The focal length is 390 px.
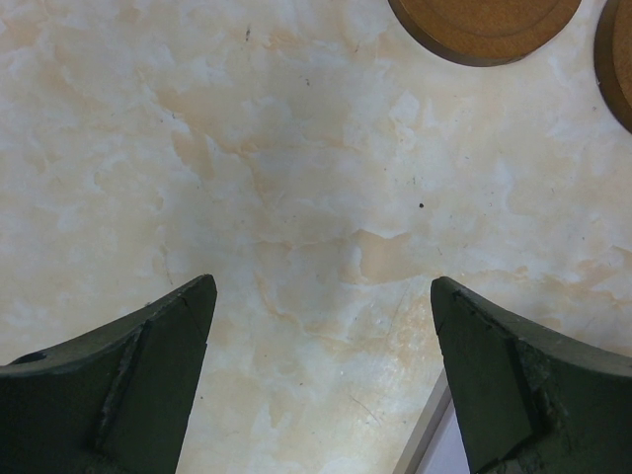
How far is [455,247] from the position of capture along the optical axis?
0.694 feet

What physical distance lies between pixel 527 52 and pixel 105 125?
218 millimetres

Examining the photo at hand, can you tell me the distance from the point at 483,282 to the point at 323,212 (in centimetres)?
9.8

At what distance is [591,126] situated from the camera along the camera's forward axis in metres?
0.214

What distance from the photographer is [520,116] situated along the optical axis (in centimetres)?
21.0

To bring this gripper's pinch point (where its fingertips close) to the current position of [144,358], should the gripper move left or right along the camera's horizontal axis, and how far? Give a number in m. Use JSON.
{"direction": "left", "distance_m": 0.044}

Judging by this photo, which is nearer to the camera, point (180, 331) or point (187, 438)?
point (180, 331)

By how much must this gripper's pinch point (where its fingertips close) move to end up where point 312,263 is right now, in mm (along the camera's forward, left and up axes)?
(56, 5, 6)

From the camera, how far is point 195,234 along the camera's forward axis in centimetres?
19.8

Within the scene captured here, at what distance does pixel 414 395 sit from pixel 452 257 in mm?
80

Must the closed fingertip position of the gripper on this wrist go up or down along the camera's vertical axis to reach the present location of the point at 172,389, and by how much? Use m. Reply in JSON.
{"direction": "down", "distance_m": 0.024}

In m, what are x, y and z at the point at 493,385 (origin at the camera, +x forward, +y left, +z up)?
(0.095, -0.043, -0.037)

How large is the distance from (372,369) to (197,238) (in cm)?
11.8

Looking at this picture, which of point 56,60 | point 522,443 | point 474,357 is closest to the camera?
point 522,443

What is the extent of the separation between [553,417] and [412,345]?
0.146 metres

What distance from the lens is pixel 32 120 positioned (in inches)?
7.39

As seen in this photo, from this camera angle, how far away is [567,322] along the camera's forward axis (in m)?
0.220

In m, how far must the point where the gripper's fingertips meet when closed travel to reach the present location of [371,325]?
0.072

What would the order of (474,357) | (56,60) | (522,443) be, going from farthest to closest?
(56,60) → (474,357) → (522,443)

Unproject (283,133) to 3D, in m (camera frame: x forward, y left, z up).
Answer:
(0.199, 0.019, 0.054)

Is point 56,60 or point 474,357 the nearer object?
point 474,357

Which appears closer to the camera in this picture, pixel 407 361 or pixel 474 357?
pixel 474 357

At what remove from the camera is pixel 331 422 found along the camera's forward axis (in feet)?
0.694

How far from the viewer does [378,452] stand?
0.215 metres

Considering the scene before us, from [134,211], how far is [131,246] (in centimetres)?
1.8

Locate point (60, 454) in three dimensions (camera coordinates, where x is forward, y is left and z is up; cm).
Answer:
(6.7, 4.6, -3.8)

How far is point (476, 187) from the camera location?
210 millimetres
